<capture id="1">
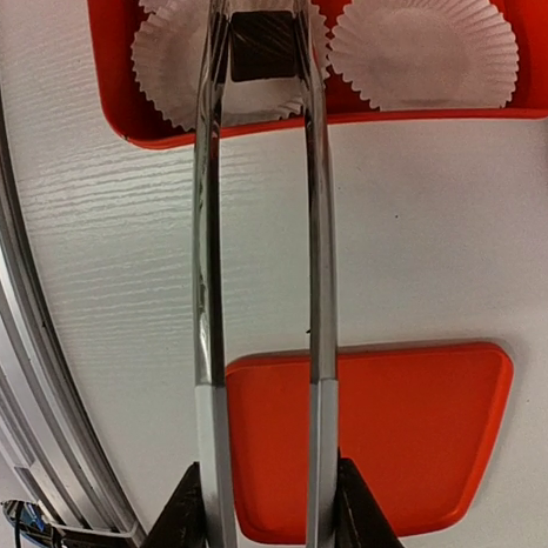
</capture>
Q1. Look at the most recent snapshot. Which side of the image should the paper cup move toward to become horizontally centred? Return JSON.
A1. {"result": "left"}

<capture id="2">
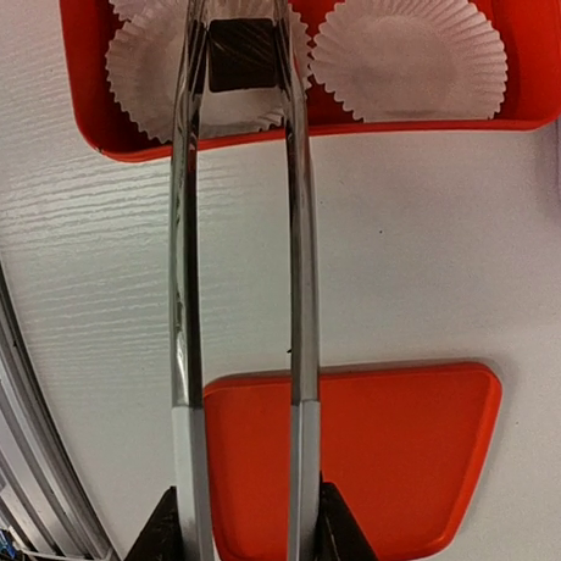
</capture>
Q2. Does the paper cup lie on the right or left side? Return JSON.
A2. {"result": "right"}

